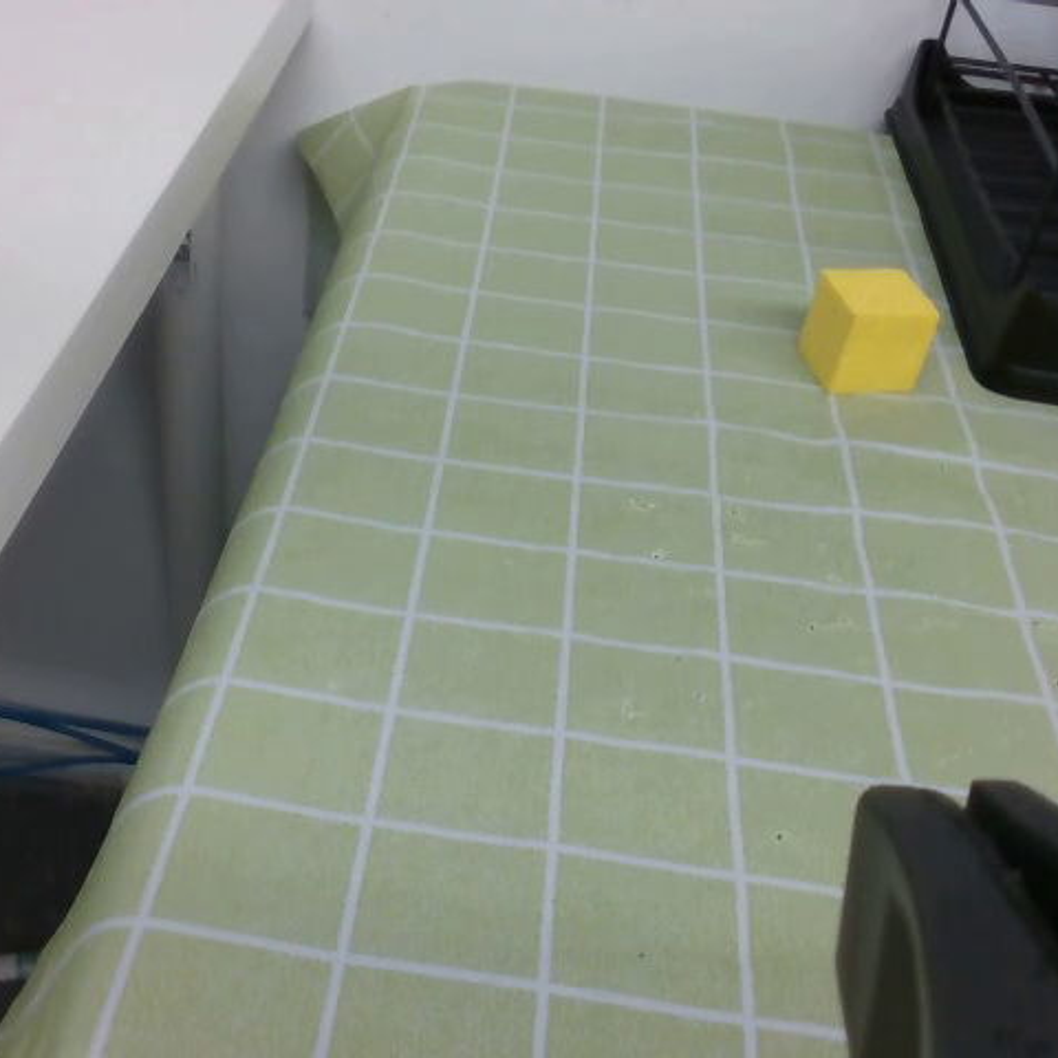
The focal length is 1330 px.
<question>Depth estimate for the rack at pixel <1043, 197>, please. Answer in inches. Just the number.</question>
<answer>21.2</answer>
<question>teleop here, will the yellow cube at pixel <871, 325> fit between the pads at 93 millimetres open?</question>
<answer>Yes.</answer>
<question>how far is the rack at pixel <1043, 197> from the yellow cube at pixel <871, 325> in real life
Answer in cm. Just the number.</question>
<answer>9.2</answer>
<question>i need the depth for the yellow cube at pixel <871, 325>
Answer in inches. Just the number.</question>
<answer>20.6</answer>
